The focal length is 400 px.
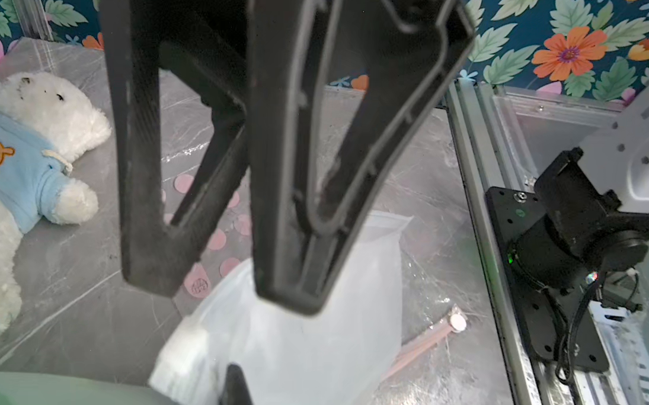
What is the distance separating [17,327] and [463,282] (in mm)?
471

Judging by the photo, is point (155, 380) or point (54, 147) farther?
point (54, 147)

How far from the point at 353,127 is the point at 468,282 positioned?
0.436 metres

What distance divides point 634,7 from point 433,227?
1.339 feet

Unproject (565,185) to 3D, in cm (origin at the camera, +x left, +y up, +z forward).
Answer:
(-20.4, 1.8, 41.5)

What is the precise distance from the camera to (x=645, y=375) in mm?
475

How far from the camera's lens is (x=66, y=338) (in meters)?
0.347

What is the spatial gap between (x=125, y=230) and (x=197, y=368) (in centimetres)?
3.6

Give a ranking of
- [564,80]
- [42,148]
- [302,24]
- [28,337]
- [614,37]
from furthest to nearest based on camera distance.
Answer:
[564,80]
[614,37]
[42,148]
[28,337]
[302,24]

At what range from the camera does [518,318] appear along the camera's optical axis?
482 millimetres

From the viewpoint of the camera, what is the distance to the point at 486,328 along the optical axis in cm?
47.6

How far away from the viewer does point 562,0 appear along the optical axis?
0.624 meters

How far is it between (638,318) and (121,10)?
1.770 ft

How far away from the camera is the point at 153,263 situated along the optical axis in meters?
0.095

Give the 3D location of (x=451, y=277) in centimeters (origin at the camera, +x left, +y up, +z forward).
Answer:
(-13.2, -7.5, 50.0)

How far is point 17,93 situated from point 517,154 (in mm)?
652

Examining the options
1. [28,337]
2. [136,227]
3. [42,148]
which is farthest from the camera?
[42,148]

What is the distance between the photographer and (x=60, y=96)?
393 mm

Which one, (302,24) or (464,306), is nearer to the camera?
(302,24)

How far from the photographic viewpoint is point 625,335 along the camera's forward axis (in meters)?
0.480

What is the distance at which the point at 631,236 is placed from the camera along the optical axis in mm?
403

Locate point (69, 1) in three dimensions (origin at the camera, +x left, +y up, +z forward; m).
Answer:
(0.439, 0.327, 0.580)

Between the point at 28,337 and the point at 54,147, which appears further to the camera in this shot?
the point at 54,147
